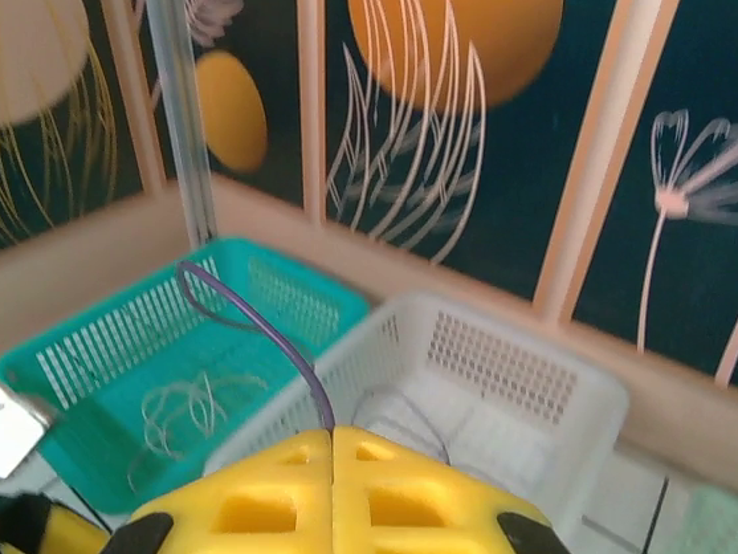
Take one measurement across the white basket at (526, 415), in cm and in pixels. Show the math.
Real size ~ 26.4 cm
Edge pixels: (349, 333), (603, 462)
Apparent size = sqrt((603 - 349)**2 + (462 - 333)**2) = 285 px
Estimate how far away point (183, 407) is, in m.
0.619
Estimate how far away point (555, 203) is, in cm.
52.9
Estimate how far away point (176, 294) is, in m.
0.696
